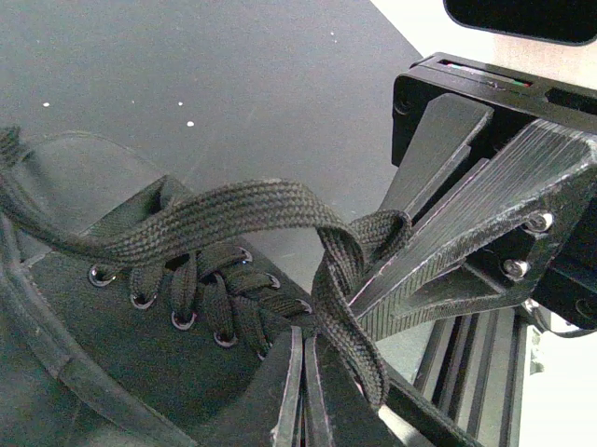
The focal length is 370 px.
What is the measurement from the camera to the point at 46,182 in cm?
14.0

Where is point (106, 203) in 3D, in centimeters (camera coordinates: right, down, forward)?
(-7.5, -0.9, 14.1)

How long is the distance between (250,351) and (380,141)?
29.5cm

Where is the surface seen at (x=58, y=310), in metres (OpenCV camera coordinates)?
(-0.083, 0.029, 0.125)

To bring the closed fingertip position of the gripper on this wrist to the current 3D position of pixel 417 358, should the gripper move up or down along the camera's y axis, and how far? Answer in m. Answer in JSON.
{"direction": "down", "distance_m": 0.059}

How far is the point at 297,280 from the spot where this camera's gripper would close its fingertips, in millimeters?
132

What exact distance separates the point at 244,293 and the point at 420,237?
0.072 m

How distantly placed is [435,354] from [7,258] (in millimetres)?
259

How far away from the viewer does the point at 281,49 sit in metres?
0.359

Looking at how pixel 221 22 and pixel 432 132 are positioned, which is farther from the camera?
pixel 221 22

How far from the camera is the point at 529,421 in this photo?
281 mm

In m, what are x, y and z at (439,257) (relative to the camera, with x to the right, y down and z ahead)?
(0.036, 0.008, 0.094)

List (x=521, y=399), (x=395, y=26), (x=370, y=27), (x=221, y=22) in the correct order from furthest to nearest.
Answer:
(x=395, y=26) > (x=370, y=27) > (x=221, y=22) > (x=521, y=399)

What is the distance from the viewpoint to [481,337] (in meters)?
0.302

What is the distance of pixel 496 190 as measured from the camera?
0.311 ft

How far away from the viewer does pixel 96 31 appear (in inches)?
9.36

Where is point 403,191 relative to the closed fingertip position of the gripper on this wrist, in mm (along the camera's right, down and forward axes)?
(30, -43, 11)

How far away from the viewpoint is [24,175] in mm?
137

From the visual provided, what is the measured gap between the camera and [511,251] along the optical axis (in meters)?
0.112

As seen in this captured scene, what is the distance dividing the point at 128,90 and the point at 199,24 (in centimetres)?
11.6

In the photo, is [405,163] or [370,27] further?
[370,27]

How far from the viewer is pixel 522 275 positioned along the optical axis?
0.115 metres

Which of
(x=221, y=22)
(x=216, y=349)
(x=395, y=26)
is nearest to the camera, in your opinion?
(x=216, y=349)

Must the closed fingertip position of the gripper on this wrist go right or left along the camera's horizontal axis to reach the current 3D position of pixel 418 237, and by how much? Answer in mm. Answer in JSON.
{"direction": "right", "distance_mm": 31}

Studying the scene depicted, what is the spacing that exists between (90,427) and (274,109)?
24.8 centimetres

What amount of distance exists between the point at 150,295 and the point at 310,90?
275 millimetres

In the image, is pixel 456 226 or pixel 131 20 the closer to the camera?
pixel 456 226
